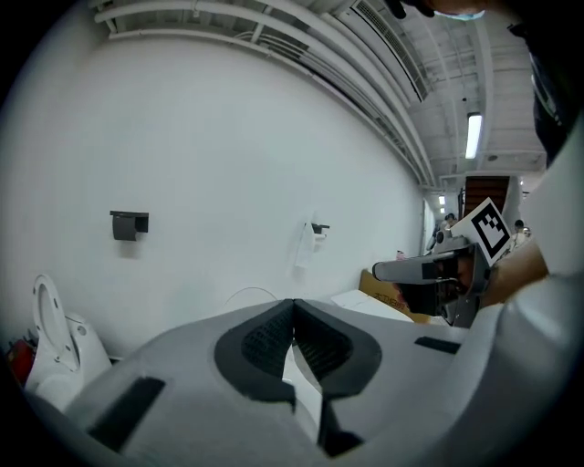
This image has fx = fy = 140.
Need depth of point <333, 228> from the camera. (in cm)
118.0 cm
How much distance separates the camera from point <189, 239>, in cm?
64.3 cm
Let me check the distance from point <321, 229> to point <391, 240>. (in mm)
1653 mm
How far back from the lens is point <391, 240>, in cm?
193.0 cm
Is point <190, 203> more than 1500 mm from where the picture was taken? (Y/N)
N
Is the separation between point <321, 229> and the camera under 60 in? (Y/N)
Y
